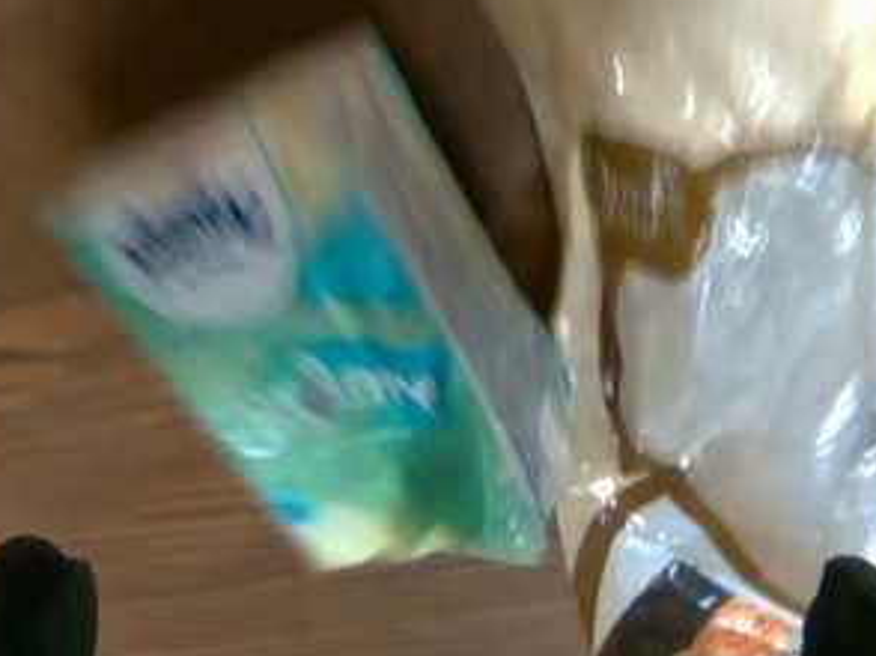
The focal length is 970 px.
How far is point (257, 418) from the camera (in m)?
0.146
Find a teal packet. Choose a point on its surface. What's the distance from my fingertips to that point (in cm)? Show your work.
Where the fingertips would meet: pixel (429, 596), depth ≈ 9.5 cm
Teal packet: pixel (272, 237), depth ≈ 12.5 cm
Ahead = object depth − fingertip depth = 12.5 − 9.5 = 3.0 cm
Right of the fingertips ≈ -2.1 cm
Down from the fingertips ≈ -3.6 cm
Distance = √(ahead² + right² + down²) = √(3.0² + (-2.1)² + (-3.6)²) = 5.1 cm
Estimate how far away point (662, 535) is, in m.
0.166
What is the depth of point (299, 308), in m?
0.131
